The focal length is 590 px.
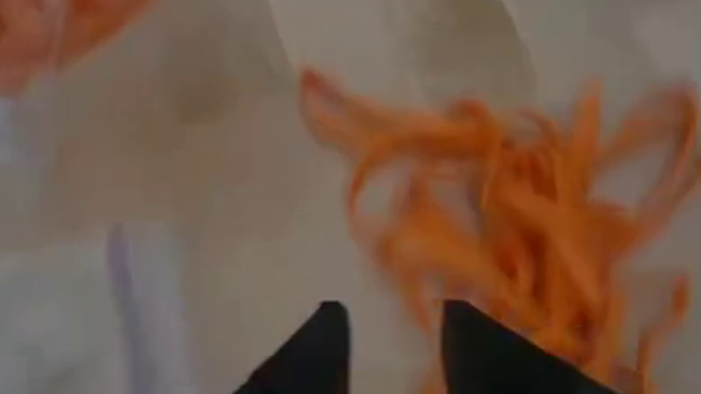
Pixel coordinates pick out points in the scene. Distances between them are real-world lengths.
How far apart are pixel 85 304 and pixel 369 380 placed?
9.7 cm

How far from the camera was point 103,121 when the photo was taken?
0.709ft

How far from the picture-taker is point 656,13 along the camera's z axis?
0.229 m

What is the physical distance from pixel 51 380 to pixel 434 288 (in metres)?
0.128

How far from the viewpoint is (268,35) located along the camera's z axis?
22.8 cm

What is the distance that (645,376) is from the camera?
18.2 cm

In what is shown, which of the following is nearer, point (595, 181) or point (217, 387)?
point (217, 387)

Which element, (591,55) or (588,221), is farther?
(591,55)

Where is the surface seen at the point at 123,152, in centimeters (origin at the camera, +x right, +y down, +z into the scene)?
(-8.2, -1.6, 21.2)

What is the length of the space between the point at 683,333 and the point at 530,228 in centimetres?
5.9

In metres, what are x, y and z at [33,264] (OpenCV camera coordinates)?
(-0.108, 0.023, 0.198)

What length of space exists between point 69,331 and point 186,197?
0.058 metres

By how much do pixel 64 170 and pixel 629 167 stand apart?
20.1 centimetres

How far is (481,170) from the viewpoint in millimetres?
205

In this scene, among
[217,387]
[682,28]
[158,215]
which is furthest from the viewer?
[682,28]

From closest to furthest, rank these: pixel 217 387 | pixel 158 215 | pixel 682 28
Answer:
1. pixel 217 387
2. pixel 158 215
3. pixel 682 28

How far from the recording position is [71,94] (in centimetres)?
22.0

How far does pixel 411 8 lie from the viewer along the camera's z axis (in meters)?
0.231

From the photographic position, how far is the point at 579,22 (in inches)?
8.97

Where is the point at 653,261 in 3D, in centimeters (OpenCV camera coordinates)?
(10.2, 2.2, 19.5)

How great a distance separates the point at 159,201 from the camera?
0.673ft

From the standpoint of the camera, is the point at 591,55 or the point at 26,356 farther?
the point at 591,55

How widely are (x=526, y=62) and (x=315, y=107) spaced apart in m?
0.081
